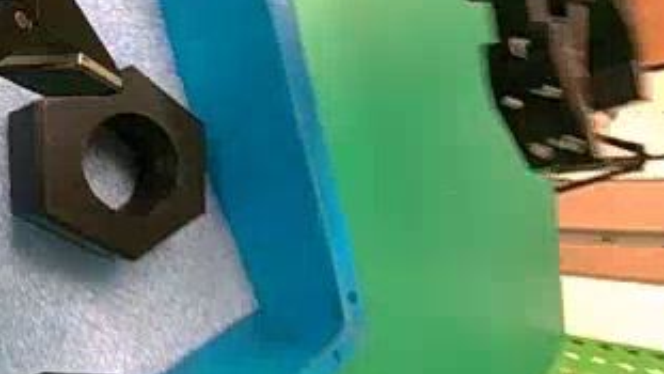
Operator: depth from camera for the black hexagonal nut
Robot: 21.4 cm
